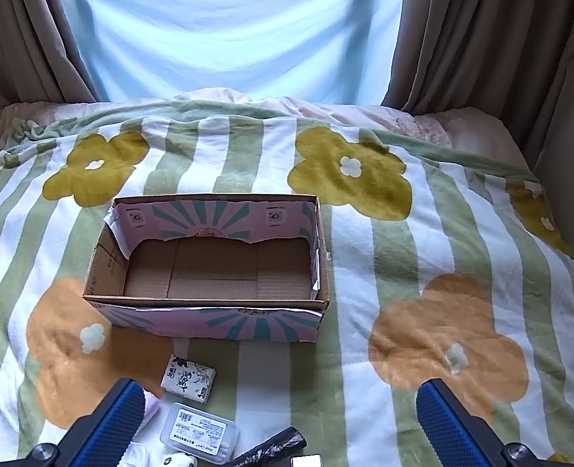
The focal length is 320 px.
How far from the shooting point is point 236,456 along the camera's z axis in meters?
0.315

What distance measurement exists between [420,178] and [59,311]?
0.706m

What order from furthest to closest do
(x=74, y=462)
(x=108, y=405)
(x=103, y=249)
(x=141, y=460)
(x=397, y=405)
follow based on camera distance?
(x=103, y=249) → (x=397, y=405) → (x=141, y=460) → (x=108, y=405) → (x=74, y=462)

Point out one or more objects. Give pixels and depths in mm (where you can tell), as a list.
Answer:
- black-and-white patterned packet [188, 378]: 363 mm
- clear labelled case [200, 430]
- empty open cardboard box [104, 267]: 410 mm
- black tube [249, 462]: 291 mm

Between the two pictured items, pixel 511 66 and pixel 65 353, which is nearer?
pixel 65 353

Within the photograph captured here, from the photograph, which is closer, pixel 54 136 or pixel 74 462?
pixel 74 462

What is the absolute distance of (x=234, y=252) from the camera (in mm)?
509

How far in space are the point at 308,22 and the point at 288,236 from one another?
769 millimetres

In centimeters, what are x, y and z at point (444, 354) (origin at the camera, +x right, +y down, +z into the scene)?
(23.7, 17.1, 41.3)

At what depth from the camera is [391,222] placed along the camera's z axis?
54.0 cm

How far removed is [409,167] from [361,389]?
45.2cm

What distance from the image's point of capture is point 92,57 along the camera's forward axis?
853 millimetres

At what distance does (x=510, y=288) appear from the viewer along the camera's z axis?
45.1 cm

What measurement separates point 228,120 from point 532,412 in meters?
0.812

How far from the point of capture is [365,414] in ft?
1.176

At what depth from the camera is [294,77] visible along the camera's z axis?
39.32 inches

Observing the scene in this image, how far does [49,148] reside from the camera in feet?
2.282

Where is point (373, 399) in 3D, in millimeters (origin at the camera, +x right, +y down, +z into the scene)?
(118, 215, 375)
